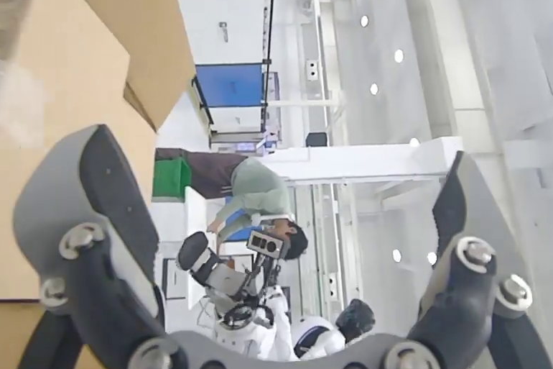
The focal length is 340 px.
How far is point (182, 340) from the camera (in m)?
0.06
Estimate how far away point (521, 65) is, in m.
5.03
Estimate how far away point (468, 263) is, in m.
0.08
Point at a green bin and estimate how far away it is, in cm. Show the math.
Pixel: (173, 175)
Opposite edges: (170, 200), (173, 159)
Size in the image = √((173 - 170)² + (200 - 159)²) = 41 px
Actual size ≈ 24.9 cm
Depth = focal length × actual size / size in the image = 340 × 24.9 / 41 = 206.5 cm
